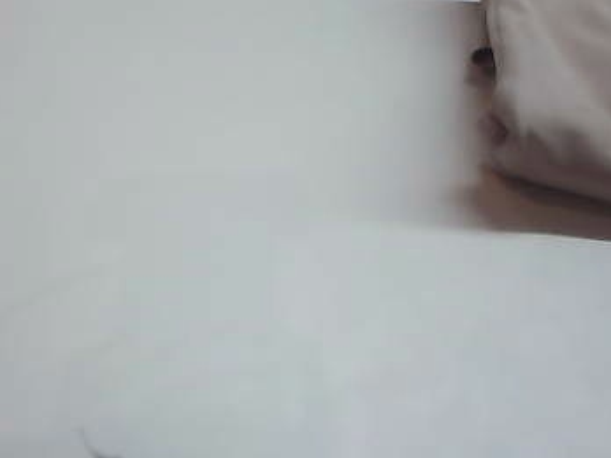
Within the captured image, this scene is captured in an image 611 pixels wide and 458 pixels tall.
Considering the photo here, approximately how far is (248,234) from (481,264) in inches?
3.46

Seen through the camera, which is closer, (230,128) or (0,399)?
(0,399)

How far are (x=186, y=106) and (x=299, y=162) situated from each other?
6.5 centimetres

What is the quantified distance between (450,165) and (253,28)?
14.8cm

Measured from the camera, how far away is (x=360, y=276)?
295 millimetres

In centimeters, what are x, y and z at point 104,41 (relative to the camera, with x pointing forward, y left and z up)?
(41.0, 10.6, 10.0)

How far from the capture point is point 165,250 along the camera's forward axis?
29.5 centimetres

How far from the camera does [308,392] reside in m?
0.253

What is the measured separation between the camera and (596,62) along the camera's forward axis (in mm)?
380

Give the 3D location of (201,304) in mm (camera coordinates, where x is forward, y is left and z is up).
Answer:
(276, 36, -26)

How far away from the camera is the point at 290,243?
0.305 m

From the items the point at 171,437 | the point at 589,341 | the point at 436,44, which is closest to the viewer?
the point at 171,437

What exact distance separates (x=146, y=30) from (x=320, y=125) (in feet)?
0.404

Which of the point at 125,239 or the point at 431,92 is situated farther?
the point at 431,92

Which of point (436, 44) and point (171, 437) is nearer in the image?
point (171, 437)

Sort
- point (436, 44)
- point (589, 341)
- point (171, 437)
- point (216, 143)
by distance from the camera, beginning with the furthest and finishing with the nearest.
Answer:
point (436, 44), point (216, 143), point (589, 341), point (171, 437)

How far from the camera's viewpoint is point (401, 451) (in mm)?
242

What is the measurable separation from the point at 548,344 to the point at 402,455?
71mm

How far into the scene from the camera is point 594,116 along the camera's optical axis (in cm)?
33.6

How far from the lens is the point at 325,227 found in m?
0.314

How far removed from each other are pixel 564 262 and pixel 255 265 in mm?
117

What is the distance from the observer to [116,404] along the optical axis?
0.242 metres

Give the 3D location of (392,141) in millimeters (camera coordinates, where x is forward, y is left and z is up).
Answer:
(364, -39, 40)
